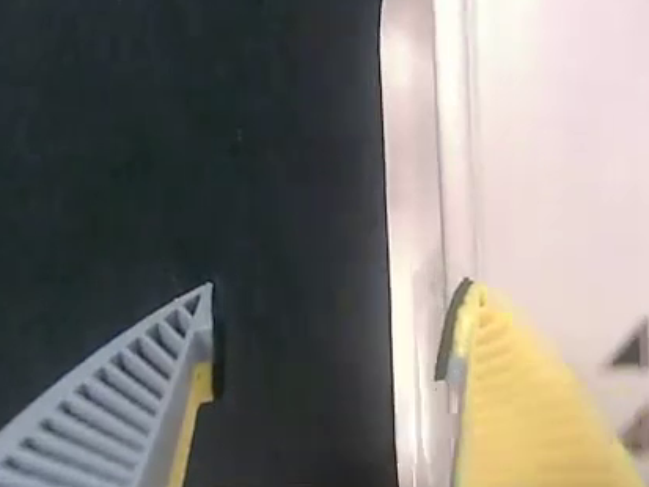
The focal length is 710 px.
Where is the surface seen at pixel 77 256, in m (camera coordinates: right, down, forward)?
(-0.065, 0.004, 0.188)

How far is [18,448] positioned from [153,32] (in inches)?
4.86

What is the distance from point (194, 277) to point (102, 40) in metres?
0.067

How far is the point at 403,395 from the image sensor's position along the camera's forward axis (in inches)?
7.62

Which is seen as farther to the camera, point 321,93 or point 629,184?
point 321,93

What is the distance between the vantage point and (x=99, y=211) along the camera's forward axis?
187 mm

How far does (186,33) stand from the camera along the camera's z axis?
0.183 m

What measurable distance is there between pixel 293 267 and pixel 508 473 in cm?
10.8

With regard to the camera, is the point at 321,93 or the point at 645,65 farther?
the point at 321,93

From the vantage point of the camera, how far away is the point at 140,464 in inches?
3.53

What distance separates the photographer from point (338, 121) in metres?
0.188

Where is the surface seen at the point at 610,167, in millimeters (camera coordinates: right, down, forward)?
(57, -15, 146)

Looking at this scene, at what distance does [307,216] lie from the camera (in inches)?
7.47

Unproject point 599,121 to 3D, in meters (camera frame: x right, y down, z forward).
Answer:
(0.055, -0.024, 0.145)

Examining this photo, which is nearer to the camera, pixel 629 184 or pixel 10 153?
pixel 629 184

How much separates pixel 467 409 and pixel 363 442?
101mm

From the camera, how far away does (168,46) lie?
0.601 feet

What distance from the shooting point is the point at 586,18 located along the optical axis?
14.2 cm

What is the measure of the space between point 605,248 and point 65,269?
132 millimetres

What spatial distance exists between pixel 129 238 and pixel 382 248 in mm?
67

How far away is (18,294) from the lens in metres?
0.188
